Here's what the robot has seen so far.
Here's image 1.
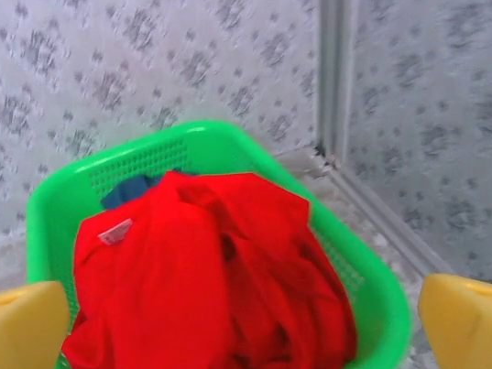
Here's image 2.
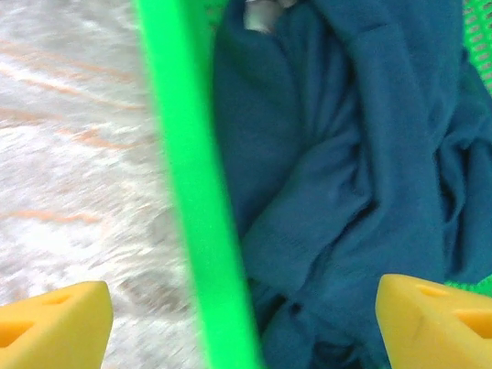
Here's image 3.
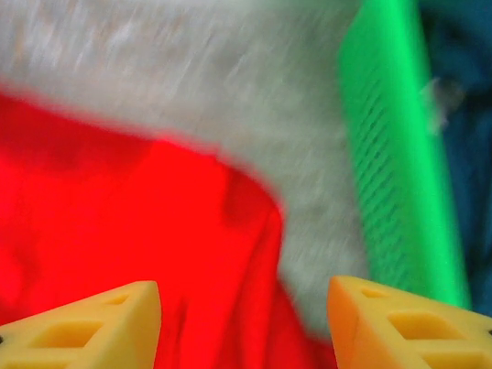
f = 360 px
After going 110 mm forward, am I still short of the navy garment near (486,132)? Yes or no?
No
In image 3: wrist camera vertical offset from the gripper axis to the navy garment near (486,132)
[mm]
11 up
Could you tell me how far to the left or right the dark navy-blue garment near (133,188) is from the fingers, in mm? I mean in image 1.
125 to the left
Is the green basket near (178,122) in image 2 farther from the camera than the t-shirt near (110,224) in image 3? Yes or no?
No
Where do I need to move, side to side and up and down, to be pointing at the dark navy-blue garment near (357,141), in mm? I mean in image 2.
54 to the right, then 9 up
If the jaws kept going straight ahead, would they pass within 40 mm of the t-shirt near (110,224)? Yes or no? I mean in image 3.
No
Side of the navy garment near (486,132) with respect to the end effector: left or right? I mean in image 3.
right
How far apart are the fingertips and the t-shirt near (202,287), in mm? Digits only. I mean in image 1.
177
